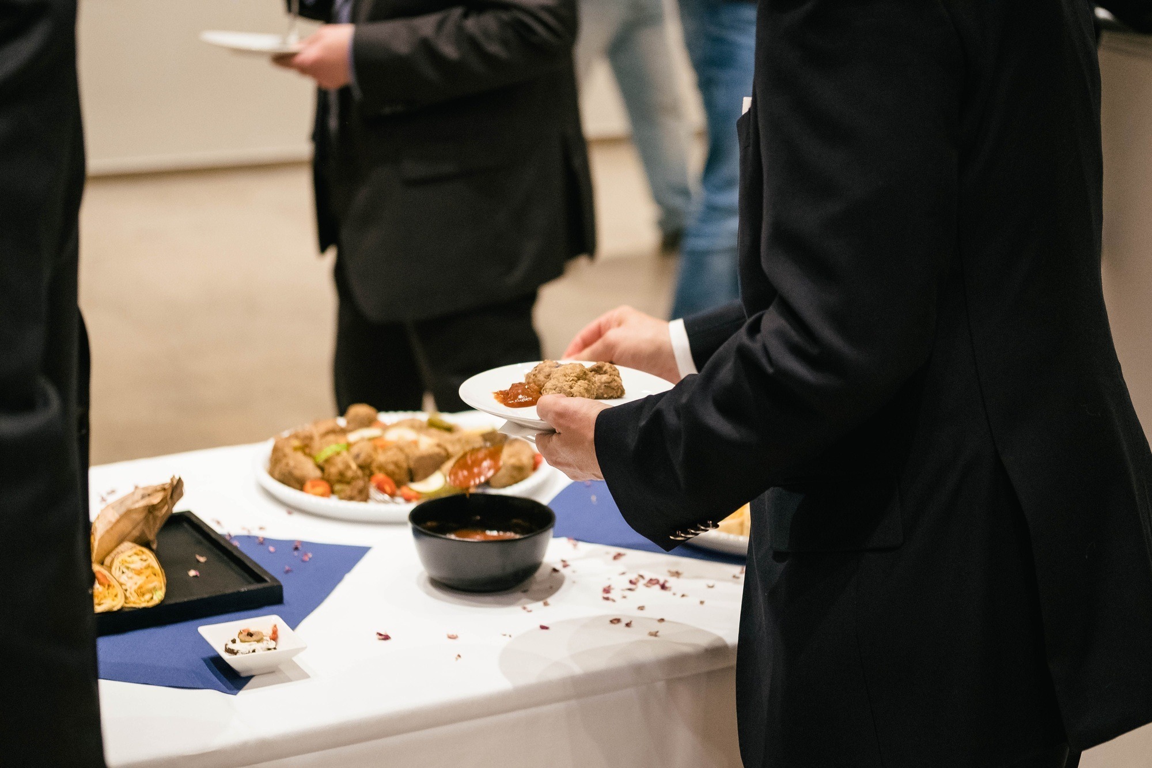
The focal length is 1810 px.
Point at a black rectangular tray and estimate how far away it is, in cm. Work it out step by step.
Pixel: (199, 590)
Opposite edges: (95, 616), (254, 563)
Apparent size = sqrt((254 - 95)**2 + (616 - 563)**2) = 168 px
Physical size ~ 17.9 cm
Distance from the camera = focal length * physical size / apparent size = 1810 * 17.9 / 168 = 192.9 cm
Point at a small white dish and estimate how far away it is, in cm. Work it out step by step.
Pixel: (529, 415)
Opposite edges: (459, 397), (671, 385)
Apparent size = sqrt((671 - 459)**2 + (397 - 385)**2) = 212 px
Physical size ~ 22.6 cm
Distance from the camera = focal length * physical size / apparent size = 1810 * 22.6 / 212 = 193.0 cm
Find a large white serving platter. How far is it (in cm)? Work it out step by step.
Pixel: (383, 507)
Opposite edges: (264, 489), (554, 468)
Apparent size = sqrt((554 - 264)**2 + (489 - 468)**2) = 291 px
Physical size ~ 34.6 cm
Distance from the camera = focal length * physical size / apparent size = 1810 * 34.6 / 291 = 215.2 cm
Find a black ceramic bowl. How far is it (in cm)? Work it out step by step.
Pixel: (481, 553)
Opposite edges: (416, 541), (550, 537)
Apparent size = sqrt((550 - 416)**2 + (541 - 537)**2) = 134 px
Physical size ~ 14.5 cm
Distance from the camera = focal length * physical size / apparent size = 1810 * 14.5 / 134 = 195.9 cm
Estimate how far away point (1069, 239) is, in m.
1.568
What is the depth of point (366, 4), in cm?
281.5
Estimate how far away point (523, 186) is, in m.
2.868
